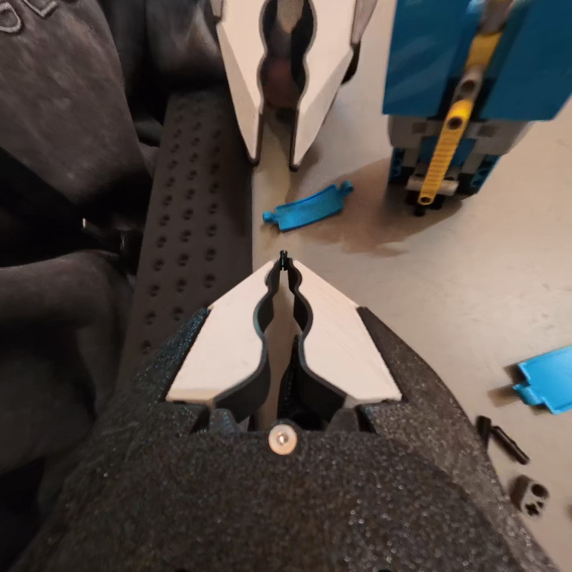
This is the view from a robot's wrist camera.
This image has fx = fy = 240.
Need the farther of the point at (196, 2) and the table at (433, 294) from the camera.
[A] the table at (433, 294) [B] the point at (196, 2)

[B] the point at (196, 2)

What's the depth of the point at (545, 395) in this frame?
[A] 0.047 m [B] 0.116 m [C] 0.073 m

[B] 0.116 m

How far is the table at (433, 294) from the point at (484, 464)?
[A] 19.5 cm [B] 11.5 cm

[B] 11.5 cm

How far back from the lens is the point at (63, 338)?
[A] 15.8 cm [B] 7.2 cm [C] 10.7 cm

[A] 15.8 cm

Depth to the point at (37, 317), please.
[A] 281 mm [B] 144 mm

[B] 144 mm

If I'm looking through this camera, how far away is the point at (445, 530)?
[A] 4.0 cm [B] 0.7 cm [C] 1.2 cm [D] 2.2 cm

[A] 4.0 cm

